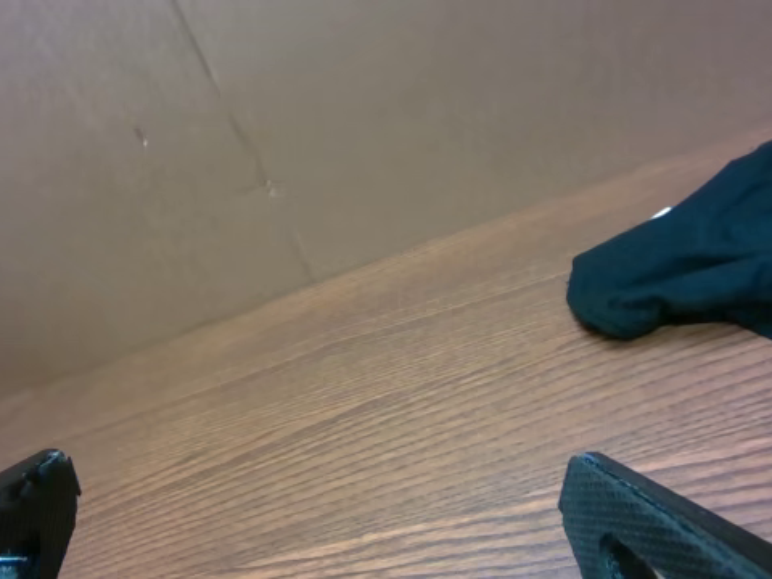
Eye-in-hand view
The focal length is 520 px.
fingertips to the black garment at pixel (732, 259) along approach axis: 25.1 cm
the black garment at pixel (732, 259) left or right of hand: Right
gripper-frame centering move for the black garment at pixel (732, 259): Right by 27.4 cm, down by 5.5 cm
